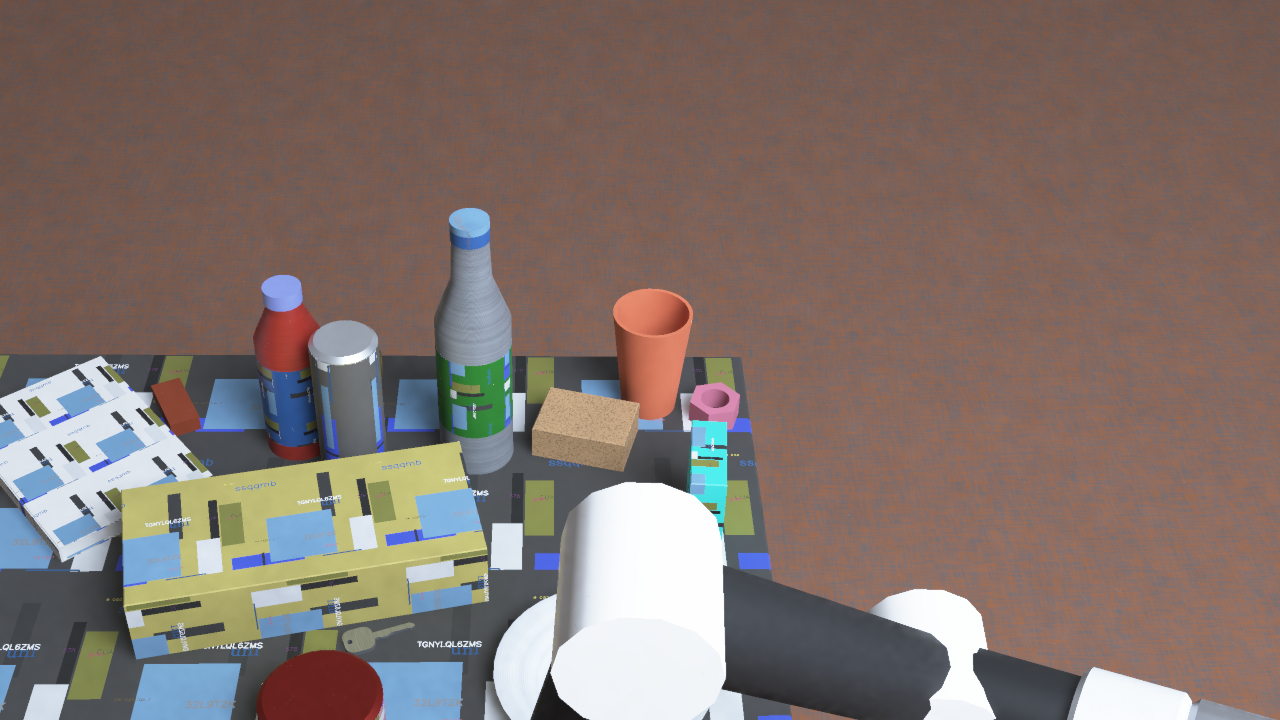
depth reading for the point at <654, 5> (m):
3.31
the point at <479, 524> distance from viewpoint (m):
1.20
camera range to the nut located at <714, 399> (m):
1.39
range to the box located at <585, 429> (m):
1.33
camera range to the block located at <176, 406> (m):
1.35
Euclidean distance the nut located at <714, 399> to the block located at <176, 406> (m):
0.45
